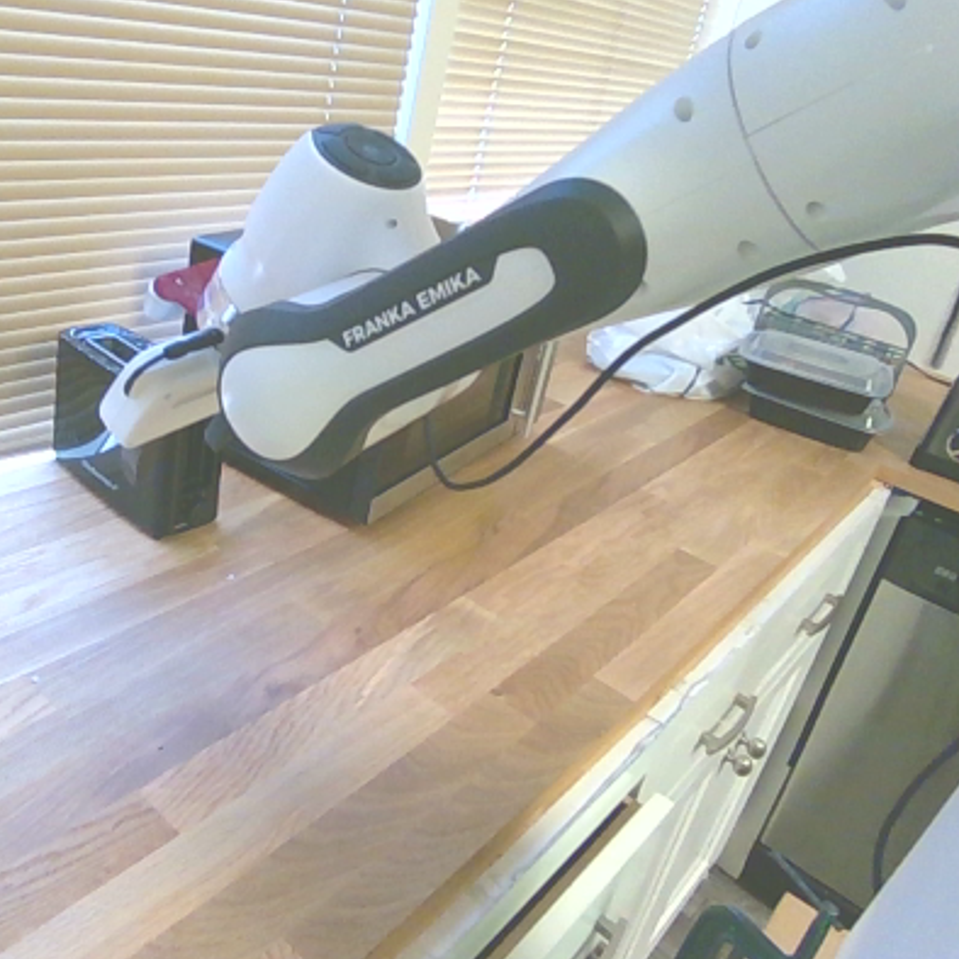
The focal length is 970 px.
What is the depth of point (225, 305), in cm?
64.0
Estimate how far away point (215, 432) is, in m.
0.834
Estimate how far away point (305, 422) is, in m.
0.513
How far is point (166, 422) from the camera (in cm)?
69.0
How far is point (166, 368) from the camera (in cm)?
64.5
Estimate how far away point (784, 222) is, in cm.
39.7
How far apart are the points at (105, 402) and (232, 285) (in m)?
0.124
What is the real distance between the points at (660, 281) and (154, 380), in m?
0.342
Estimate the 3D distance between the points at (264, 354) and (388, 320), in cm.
7.9
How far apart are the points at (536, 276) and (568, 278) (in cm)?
1.5
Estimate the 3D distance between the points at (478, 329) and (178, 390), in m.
0.267
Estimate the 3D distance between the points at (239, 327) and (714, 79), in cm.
26.6
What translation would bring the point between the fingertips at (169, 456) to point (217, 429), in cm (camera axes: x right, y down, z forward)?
4.0, -2.3, 1.0
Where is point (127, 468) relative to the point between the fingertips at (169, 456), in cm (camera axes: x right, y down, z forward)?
-2.5, 0.8, -4.4
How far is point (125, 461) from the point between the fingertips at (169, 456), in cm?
5.4
